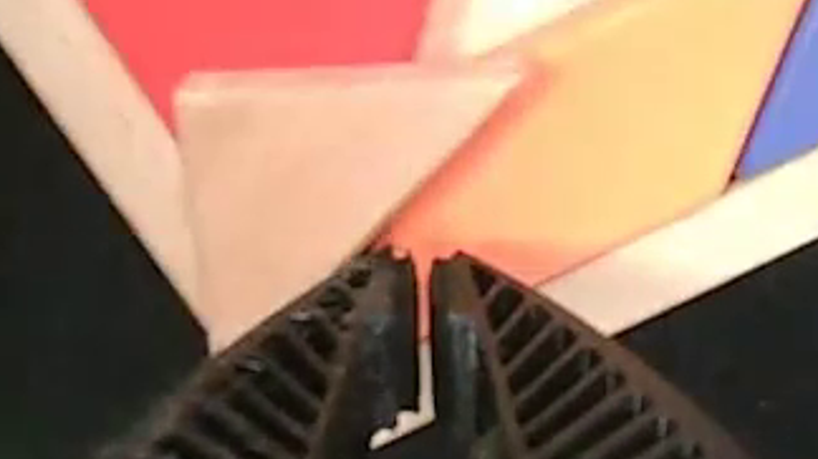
Input: A curtain drawn across the picture starting from the right side would cover which first, the tan triangle at pixel (301, 160) or the orange-yellow triangle at pixel (622, 134)? Format: JSON
Output: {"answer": "the orange-yellow triangle"}
Input: Would moving the gripper rightward in the image take it from the orange-yellow triangle at pixel (622, 134) toward the tan triangle at pixel (301, 160)? Format: JSON
Output: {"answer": "no"}
